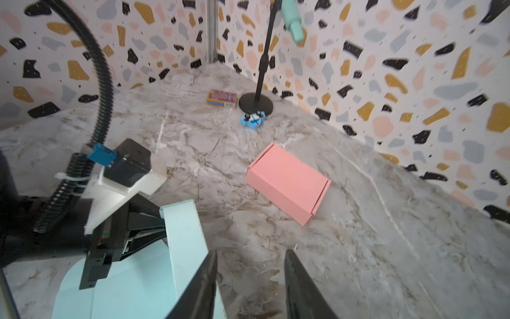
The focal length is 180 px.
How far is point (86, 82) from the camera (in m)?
0.518
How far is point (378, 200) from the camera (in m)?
0.423
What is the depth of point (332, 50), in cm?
52.0
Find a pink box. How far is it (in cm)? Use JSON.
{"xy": [293, 185], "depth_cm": 36.0}
